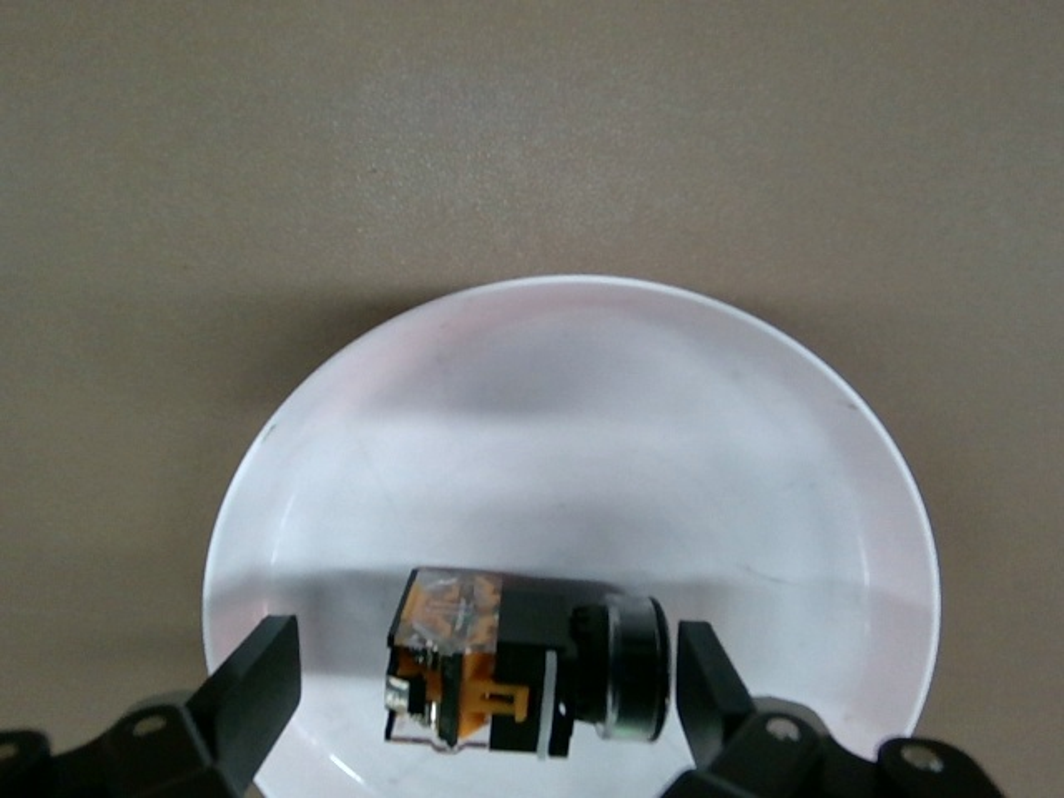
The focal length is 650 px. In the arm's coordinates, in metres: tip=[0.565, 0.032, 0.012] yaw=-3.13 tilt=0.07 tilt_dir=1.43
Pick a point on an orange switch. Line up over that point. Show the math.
Orange switch: at (524, 672)
Spot straight below the gripper: (493, 635)
Offset right in the image ≈ 0.008 m
Offset up in the image ≈ 0.002 m
Image right, in the arm's axes = (cos(yaw), sin(yaw)) = (cos(-3.13), sin(-3.13)) = (-1.000, -0.012)
Image up, in the arm's axes = (-sin(yaw), cos(yaw)) = (0.012, -1.000)
Move = offset right * image right + offset up * image up = 0.008 * (-1.000, -0.012) + 0.002 * (0.012, -1.000) = (-0.008, -0.002) m
Target = tip + move = (0.565, 0.032) + (-0.008, -0.002) = (0.557, 0.030) m
Distance to move = sqrt((-0.008)^2 + (-0.002)^2) = 0.008 m
Lined up to begin with (within 0.02 m)? 0.008 < 0.02, so yes
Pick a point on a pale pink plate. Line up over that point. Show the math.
Pale pink plate: at (584, 431)
Spot straight below the gripper: (493, 635)
Offset right in the image ≈ 0.024 m
Offset up in the image ≈ 0.050 m
Image right, in the arm's axes = (cos(yaw), sin(yaw)) = (cos(-3.13), sin(-3.13)) = (-1.000, -0.012)
Image up, in the arm's axes = (-sin(yaw), cos(yaw)) = (0.012, -1.000)
Move = offset right * image right + offset up * image up = 0.024 * (-1.000, -0.012) + 0.050 * (0.012, -1.000) = (-0.023, -0.050) m
Target = tip + move = (0.565, 0.032) + (-0.023, -0.050) = (0.542, -0.018) m
Distance to move = sqrt((-0.023)^2 + (-0.050)^2) = 0.055 m
Lined up to begin with (within 0.02 m)? 0.055 >= 0.02, so no
